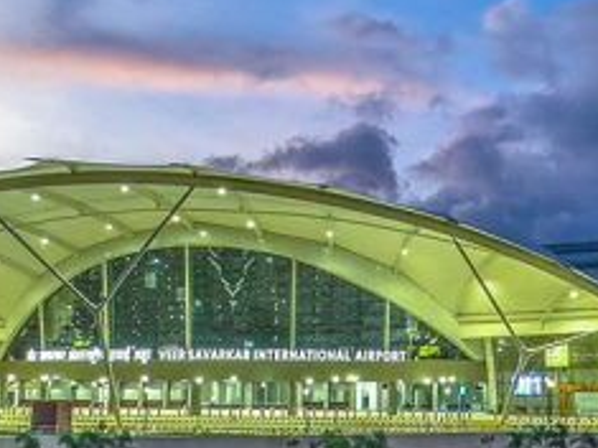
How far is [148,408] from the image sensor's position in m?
64.9

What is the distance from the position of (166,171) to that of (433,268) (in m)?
23.1

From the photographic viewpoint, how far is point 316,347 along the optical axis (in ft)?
214

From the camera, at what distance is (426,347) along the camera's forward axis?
6393 cm

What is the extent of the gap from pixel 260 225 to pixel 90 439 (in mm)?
28190

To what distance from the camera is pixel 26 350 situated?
2908 inches

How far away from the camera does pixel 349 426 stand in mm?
44992

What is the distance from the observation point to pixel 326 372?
6446 cm

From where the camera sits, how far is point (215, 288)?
66.7m

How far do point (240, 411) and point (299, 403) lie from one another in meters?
4.95

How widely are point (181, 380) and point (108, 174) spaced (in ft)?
87.9

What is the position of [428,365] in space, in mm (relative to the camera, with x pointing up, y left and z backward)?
(-9924, -9109, -63086)

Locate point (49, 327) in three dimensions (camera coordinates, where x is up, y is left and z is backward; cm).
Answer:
(-816, 1884, -7255)

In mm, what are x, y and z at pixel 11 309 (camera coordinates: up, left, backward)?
(-6877, 21891, -73551)

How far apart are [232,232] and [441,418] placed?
66.0ft

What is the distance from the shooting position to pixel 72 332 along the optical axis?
236 ft

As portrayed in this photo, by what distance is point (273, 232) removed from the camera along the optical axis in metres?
63.7
